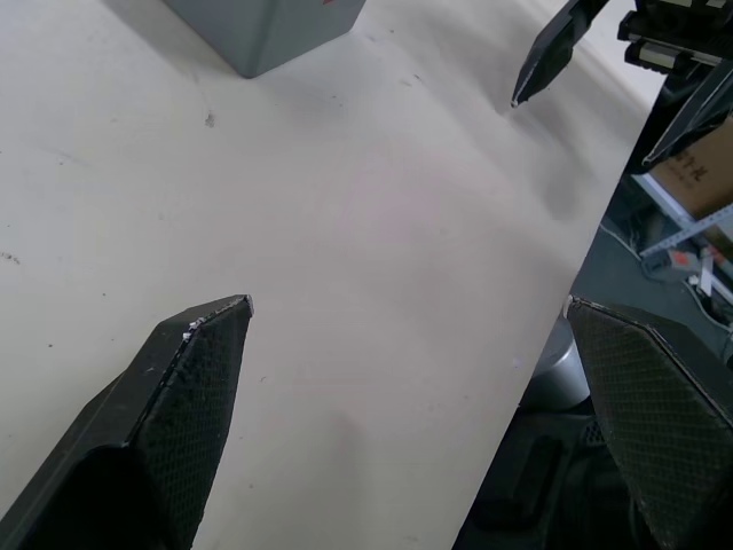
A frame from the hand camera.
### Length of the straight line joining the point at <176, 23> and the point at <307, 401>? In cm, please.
14.9 centimetres

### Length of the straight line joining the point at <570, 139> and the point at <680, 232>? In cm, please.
135.7 centimetres

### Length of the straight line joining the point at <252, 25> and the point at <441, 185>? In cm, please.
9.6 centimetres

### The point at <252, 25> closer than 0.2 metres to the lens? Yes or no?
Yes.

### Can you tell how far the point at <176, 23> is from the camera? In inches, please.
Close to 6.7 inches.

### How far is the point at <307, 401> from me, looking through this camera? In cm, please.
About 12.4 centimetres.

